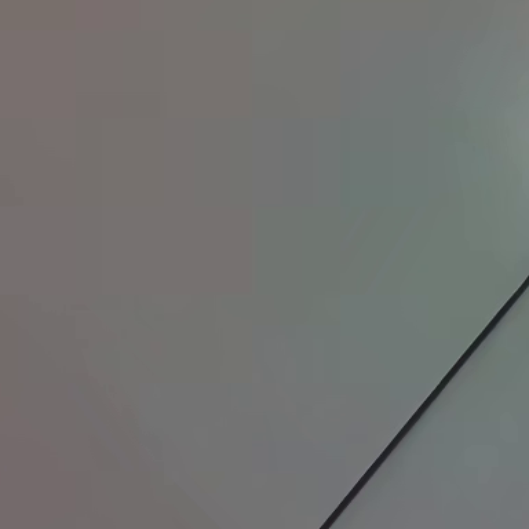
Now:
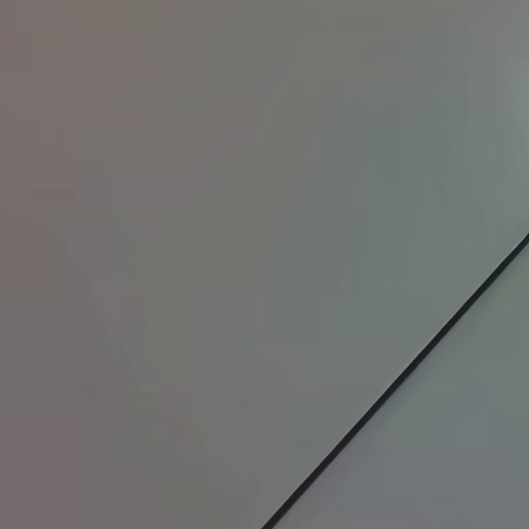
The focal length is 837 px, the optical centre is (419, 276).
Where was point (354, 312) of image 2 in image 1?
[357, 360]
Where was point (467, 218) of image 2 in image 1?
[467, 262]
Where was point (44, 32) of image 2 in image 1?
[43, 94]
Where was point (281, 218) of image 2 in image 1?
[281, 269]
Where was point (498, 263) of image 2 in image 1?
[499, 306]
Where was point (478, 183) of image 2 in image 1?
[477, 227]
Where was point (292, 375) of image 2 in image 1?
[296, 427]
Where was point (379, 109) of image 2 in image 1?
[376, 157]
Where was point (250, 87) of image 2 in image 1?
[247, 140]
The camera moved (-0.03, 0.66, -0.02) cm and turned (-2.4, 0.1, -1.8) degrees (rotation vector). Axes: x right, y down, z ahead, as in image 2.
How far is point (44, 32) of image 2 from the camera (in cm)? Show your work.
In image 1: (43, 94)
Lens distortion: too large to triangulate
Depth by eye ≈ 42.6 cm
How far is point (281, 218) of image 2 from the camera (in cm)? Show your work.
In image 1: (281, 269)
Lens distortion: small
With the camera's turn undone = (281, 269) rotated by (2.4, -0.1, 1.8) degrees = (280, 230)
Disparity in y = 230 - 218 = 12 px
Pixels from centre = 230 - 276 = -46 px
Depth = (focal length × move down - pixels from centre × move ahead) / disparity = (837 × 0.66 - (-46) × (-0.02)) / 12 = (552.42 - 0.92) / 12 = 551.5 / 12 = 46.0 cm
